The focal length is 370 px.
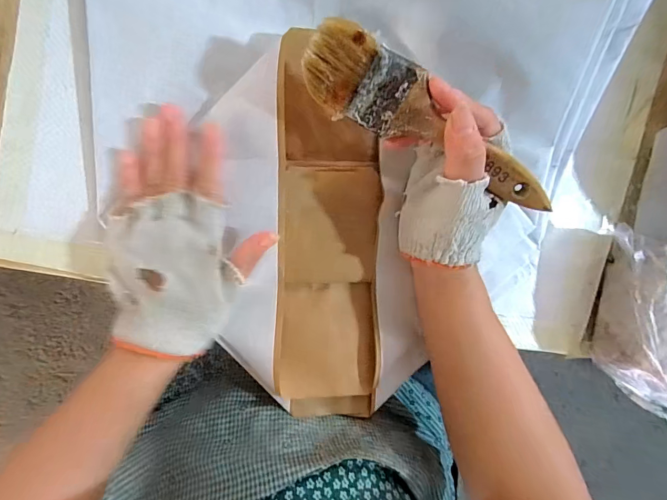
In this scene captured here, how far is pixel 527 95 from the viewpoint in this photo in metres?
0.29

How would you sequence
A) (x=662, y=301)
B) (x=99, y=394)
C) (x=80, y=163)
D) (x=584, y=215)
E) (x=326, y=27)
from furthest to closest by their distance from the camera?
1. (x=584, y=215)
2. (x=662, y=301)
3. (x=80, y=163)
4. (x=99, y=394)
5. (x=326, y=27)

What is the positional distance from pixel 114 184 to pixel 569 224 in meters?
0.39

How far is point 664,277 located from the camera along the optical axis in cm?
31.6

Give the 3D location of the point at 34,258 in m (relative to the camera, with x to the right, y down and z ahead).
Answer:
(-0.235, 0.007, 0.281)

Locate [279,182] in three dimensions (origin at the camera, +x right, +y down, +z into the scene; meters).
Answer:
(-0.042, -0.052, 0.282)

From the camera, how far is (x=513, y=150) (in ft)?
1.04

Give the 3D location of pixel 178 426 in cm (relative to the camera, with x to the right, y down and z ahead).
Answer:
(-13.4, 15.1, 32.0)

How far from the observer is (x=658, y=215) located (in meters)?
0.37

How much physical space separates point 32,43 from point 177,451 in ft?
1.10

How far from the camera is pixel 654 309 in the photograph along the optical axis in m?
0.32

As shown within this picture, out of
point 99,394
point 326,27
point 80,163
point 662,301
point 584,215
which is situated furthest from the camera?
point 584,215

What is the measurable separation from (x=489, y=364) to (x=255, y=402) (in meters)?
0.19

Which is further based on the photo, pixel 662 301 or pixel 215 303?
pixel 662 301

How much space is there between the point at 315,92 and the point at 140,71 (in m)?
0.14

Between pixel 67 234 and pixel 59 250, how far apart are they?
14mm

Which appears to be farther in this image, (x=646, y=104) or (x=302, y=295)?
(x=646, y=104)

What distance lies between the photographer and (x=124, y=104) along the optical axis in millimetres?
267

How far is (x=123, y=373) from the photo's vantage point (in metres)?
0.26

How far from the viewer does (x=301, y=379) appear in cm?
32.0

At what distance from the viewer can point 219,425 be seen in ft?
1.02

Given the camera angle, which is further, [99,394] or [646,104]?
[646,104]

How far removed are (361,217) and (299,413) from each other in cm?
17.4
